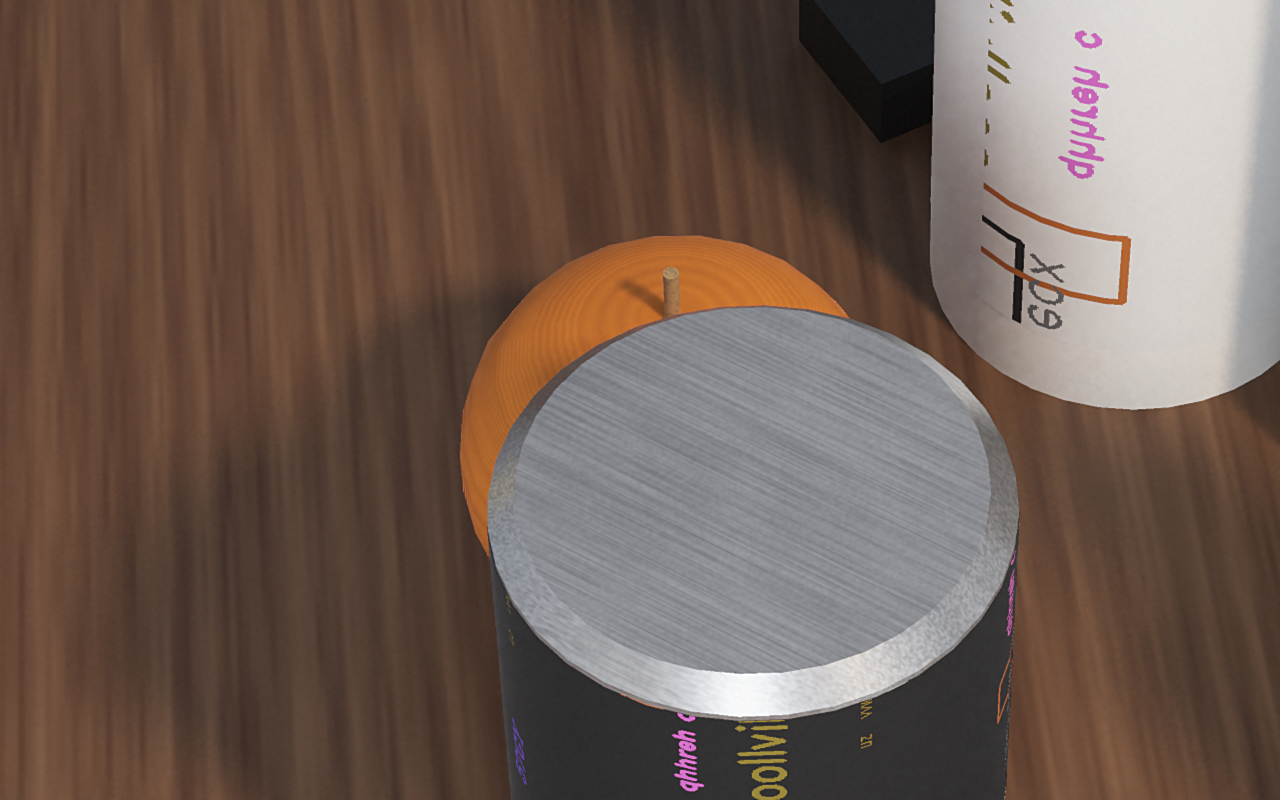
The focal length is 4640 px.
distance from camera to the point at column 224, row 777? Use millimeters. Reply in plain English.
The depth is 750 mm.
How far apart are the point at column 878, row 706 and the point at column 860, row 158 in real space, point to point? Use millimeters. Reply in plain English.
They're about 225 mm apart.
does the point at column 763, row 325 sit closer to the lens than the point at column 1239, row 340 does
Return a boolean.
True
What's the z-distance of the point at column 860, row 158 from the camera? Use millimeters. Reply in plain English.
Somewhere near 835 mm.
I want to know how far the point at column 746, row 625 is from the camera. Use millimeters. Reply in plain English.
Approximately 627 mm.
